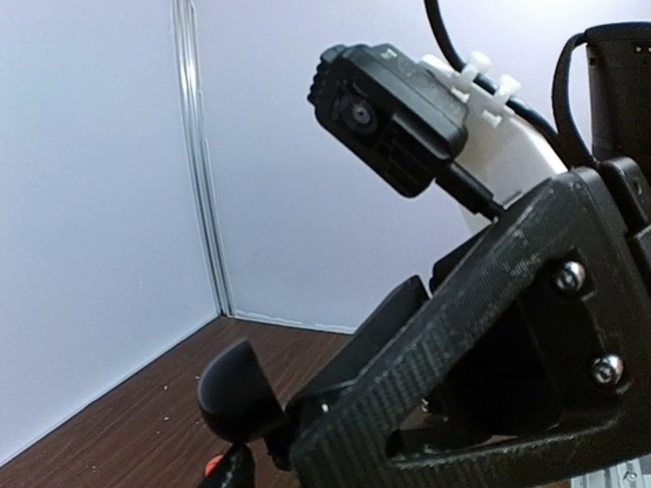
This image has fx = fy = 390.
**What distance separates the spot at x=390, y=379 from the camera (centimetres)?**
6.2

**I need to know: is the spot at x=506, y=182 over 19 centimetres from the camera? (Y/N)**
N

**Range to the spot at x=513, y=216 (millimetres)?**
73

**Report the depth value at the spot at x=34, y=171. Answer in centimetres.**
50.8

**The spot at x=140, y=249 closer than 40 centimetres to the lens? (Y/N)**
N

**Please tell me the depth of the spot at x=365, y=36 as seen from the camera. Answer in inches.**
24.5

